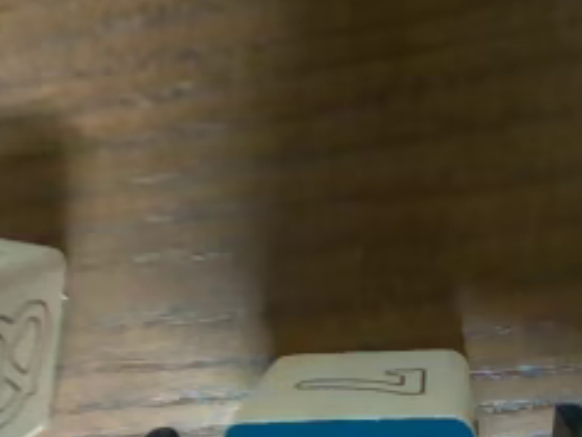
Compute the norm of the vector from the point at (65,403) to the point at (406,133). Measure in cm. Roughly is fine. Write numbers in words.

seven centimetres

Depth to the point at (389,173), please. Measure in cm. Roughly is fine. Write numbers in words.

twelve centimetres

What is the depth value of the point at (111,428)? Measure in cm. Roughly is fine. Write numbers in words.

thirteen centimetres

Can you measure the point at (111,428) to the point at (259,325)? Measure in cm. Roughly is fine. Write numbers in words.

three centimetres

